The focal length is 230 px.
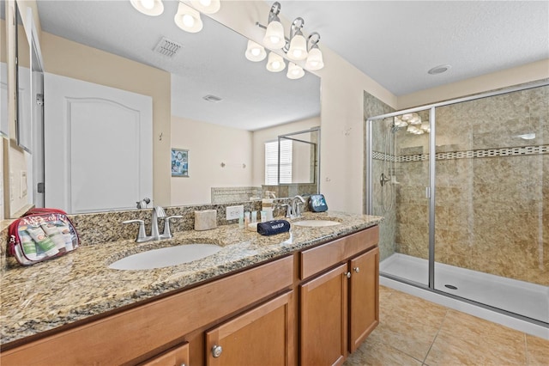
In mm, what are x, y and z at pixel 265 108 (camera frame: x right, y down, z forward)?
(-65, -535, 1694)

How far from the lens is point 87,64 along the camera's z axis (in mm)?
983

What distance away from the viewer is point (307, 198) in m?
2.06

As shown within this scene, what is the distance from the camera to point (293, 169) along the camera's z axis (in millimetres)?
1946

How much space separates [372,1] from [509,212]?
2.56m

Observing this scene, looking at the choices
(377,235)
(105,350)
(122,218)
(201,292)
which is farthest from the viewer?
(377,235)

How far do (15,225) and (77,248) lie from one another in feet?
0.75

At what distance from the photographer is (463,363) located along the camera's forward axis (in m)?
1.50

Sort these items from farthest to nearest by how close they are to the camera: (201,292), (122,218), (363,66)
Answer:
1. (363,66)
2. (122,218)
3. (201,292)

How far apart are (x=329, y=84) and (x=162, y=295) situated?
2.20m

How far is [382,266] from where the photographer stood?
293 centimetres

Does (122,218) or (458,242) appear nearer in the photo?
(122,218)

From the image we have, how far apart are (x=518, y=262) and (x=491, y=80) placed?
78.3 inches

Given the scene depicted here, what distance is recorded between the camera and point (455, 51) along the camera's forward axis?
2227mm

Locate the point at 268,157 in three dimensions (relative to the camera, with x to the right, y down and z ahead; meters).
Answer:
(-0.05, -0.18, 1.69)

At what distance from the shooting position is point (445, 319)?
2002mm

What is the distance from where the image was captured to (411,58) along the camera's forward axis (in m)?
2.39

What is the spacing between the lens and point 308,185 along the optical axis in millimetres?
2076

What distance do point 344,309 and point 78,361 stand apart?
122 cm

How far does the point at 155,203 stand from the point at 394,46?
242 cm

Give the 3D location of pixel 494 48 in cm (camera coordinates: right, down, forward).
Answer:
(202, -123, 216)

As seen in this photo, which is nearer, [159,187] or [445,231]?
[159,187]

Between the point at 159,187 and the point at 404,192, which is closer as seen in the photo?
the point at 159,187
